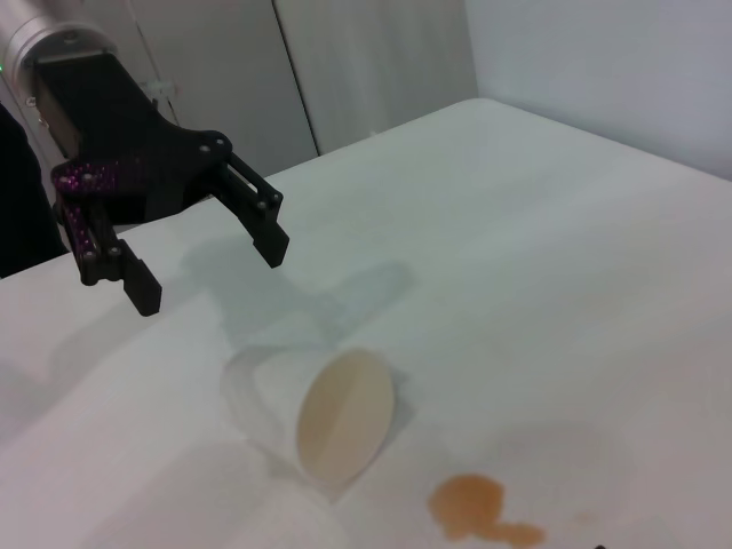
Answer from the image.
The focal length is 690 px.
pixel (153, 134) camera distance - 35 centimetres
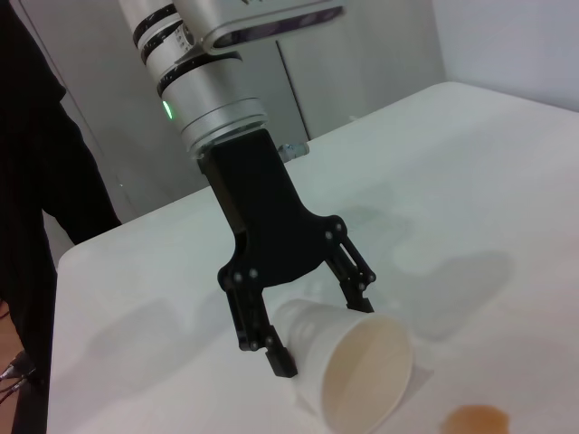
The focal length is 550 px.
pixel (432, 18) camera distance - 80 centimetres
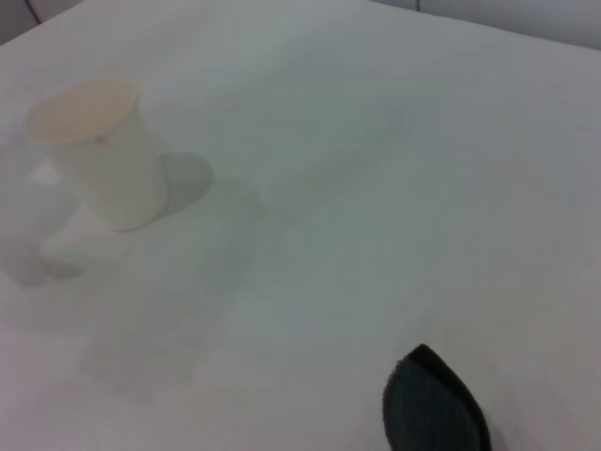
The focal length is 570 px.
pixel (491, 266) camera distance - 32 centimetres
